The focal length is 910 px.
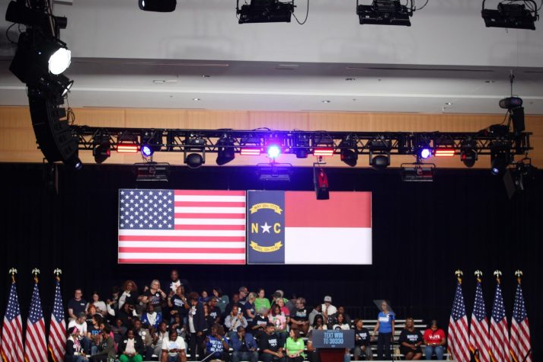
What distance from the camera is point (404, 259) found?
21945 mm

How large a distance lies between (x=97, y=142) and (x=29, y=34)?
6.94m

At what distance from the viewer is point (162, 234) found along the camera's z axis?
20445 mm

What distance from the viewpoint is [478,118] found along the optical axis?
20357 mm

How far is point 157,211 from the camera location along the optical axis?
20.4 meters

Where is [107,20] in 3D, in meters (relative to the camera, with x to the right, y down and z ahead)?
(-2.43, -2.38, 13.45)

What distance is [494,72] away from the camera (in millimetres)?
14827

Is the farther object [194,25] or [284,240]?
[284,240]

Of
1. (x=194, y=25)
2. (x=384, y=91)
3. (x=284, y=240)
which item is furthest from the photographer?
(x=284, y=240)

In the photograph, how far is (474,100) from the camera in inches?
725

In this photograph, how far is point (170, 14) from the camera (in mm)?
13587

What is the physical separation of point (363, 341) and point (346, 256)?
2312 millimetres

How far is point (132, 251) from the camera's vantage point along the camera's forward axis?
67.2 ft

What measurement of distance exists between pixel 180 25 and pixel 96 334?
7.52 m

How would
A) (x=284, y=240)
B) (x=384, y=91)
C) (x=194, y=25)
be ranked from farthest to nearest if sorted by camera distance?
(x=284, y=240)
(x=384, y=91)
(x=194, y=25)

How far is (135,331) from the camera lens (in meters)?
18.5

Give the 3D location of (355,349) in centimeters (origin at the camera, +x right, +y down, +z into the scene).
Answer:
(180, 361, 1943)

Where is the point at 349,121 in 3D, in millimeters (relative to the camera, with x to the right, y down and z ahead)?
(1714, -1311, 20053)

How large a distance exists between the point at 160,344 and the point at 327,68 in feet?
23.7

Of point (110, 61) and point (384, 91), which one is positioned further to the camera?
point (384, 91)

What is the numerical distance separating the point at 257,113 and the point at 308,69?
530 cm

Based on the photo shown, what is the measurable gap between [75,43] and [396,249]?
11083 mm
